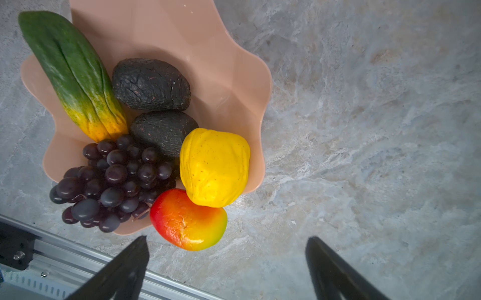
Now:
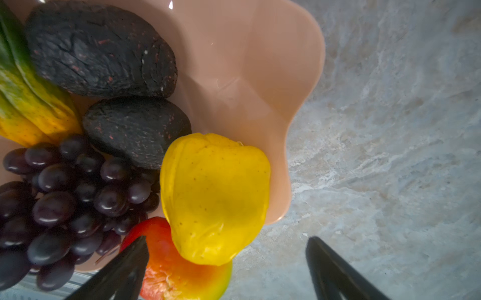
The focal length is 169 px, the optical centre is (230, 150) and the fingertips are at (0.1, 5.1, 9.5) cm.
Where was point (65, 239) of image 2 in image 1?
[120, 194]
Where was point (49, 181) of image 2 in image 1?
[113, 158]
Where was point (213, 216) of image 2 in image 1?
[212, 167]
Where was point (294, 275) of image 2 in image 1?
[289, 265]
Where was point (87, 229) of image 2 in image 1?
[132, 191]
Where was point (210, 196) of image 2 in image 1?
[210, 155]
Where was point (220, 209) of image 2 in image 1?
[216, 162]
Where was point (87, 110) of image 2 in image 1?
[134, 119]
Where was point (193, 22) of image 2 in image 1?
[201, 66]
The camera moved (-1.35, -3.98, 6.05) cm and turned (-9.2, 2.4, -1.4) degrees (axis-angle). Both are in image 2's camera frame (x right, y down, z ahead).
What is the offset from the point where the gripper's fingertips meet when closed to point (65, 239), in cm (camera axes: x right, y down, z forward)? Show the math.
Match in image 1: (120, 194)
Lens distortion: small
With the camera's turn undone = (120, 194) rotated by (9.2, -2.4, 1.4) degrees = (112, 164)
Shift in y = 164 − 239 = -75 px
Pixels from centre = 164 − 150 = 14 px
Depth = (focal length × move down − pixels from centre × move ahead) / shift = (169 × (-3.98) − 14 × 6.05) / (-75) = (-672.62 − 84.7) / (-75) = -757.32 / (-75) = 10.1 cm
Right of the camera ≈ -9.9 cm
Down from the camera ≈ 5.0 cm
Offset = (right, down, depth) − fingertips = (-9.9, 5.0, 10.1) − (0.1, 5.1, 9.5) = (-10.0, -0.1, 0.6) cm
Between the fingers? no
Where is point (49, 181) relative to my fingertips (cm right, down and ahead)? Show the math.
Match in image 1: (113, 158)
Lens distortion: small
With the camera's turn undone = (113, 158) rotated by (9.2, -2.4, 1.4) degrees = (102, 128)
Shift in x = 102 − 49 = 53 px
Pixels from centre = 102 − 230 = -128 px
Depth = (focal length × move right − pixels from centre × move ahead) / shift = (169 × (-1.35) − (-128) × 6.05) / 53 = (-228.15 − (-774.4)) / 53 = 546.25 / 53 = 10.3 cm
Right of the camera = (x − centre x) × depth / focal length = (49 − 230) × 10.3 / 169 = -11.0 cm
Down from the camera = (y − centre y) × depth / focal length = (181 − 150) × 10.3 / 169 = 1.9 cm
Offset = (right, down, depth) − fingertips = (-11.0, 1.9, 10.3) − (0.1, 5.1, 9.5) = (-11.1, -3.2, 0.8) cm
Between the fingers? no
